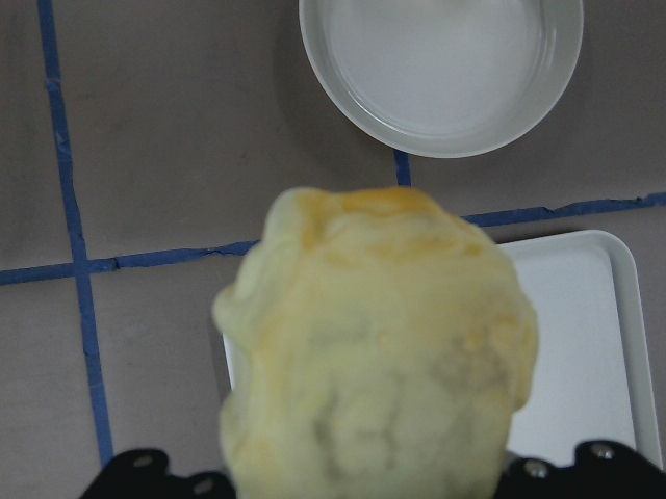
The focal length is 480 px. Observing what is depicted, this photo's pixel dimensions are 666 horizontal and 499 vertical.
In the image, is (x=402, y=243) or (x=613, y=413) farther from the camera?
(x=613, y=413)

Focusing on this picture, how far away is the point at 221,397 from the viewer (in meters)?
0.35

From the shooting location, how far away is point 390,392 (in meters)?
0.11

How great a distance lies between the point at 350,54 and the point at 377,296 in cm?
27.4

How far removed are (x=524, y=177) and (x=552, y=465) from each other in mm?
289

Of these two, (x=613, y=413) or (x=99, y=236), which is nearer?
(x=99, y=236)

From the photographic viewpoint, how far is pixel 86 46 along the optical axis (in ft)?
1.11

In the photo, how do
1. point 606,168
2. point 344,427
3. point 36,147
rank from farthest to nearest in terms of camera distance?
point 606,168, point 36,147, point 344,427

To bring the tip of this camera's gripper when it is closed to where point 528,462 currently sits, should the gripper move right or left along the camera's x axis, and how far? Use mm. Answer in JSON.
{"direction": "right", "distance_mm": 32}

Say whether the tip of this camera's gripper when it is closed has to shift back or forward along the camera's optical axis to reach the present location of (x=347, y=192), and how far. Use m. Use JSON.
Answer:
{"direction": "forward", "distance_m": 0.193}

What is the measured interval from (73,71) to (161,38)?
0.07m

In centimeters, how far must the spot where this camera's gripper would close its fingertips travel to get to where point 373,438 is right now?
5.8

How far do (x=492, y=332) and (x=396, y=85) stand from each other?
0.27 metres

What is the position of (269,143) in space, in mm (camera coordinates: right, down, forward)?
(-48, -76, 349)

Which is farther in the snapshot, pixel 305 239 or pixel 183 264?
pixel 183 264

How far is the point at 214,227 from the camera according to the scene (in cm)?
34.7

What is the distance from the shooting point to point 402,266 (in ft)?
0.38

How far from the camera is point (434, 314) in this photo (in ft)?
0.37

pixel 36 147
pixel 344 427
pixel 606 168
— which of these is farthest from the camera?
pixel 606 168

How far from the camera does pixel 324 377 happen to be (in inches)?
4.27

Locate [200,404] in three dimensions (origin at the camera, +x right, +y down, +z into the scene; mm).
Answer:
(-97, 112, 349)

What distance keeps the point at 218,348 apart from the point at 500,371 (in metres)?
0.27

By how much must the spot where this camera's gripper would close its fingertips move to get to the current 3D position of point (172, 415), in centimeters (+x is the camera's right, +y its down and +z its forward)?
(-12.9, 6.2, 18.8)

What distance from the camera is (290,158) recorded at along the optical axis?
35.1cm

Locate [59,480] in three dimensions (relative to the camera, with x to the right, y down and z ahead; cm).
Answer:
(-19.7, 16.5, 34.3)

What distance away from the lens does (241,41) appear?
34.6cm

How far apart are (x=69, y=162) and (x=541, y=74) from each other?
0.34 m
